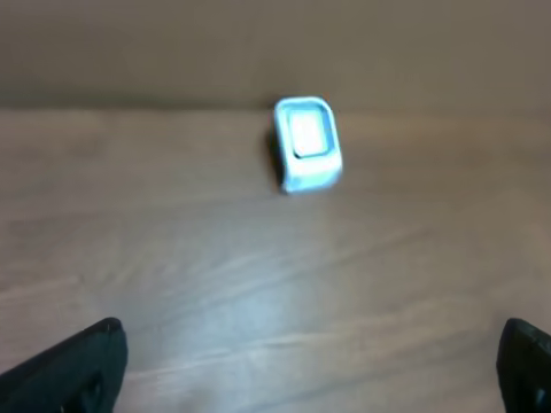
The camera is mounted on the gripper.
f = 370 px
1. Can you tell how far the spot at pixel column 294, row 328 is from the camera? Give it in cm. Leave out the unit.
51.0
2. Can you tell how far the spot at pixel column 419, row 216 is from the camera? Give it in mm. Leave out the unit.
640
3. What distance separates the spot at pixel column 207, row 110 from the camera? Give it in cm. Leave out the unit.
62.7
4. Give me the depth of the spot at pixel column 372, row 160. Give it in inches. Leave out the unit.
26.3
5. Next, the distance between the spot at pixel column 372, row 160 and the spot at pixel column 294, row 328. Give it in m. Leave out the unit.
0.333
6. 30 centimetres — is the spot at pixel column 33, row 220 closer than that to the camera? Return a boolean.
false
